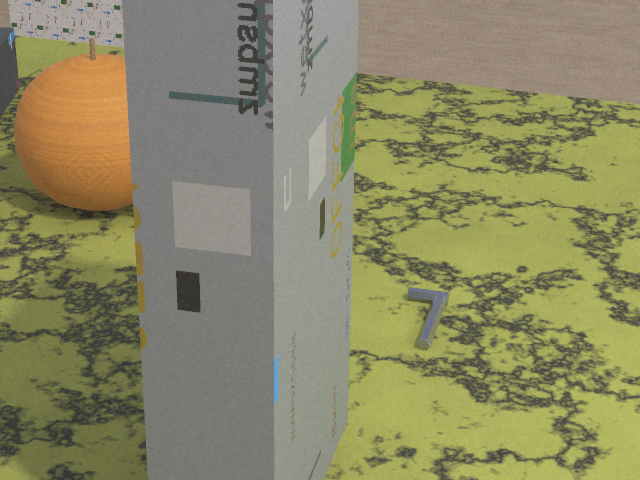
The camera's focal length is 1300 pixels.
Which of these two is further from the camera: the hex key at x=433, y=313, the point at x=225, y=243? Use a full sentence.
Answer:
Of the hex key at x=433, y=313 and the point at x=225, y=243, the camera is farther from the hex key at x=433, y=313.
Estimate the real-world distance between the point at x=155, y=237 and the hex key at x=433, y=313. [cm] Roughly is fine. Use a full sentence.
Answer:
The vector from the point at x=155, y=237 to the hex key at x=433, y=313 has a length of 22 centimeters.
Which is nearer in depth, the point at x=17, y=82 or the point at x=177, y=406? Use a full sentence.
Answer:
Of the point at x=17, y=82 and the point at x=177, y=406, the camera is closer to the point at x=177, y=406.
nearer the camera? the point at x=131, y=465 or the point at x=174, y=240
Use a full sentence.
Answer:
Comparing the point at x=131, y=465 with the point at x=174, y=240, the nearer to the camera is the point at x=174, y=240.
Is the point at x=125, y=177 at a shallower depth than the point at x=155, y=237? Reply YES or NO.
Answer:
NO.
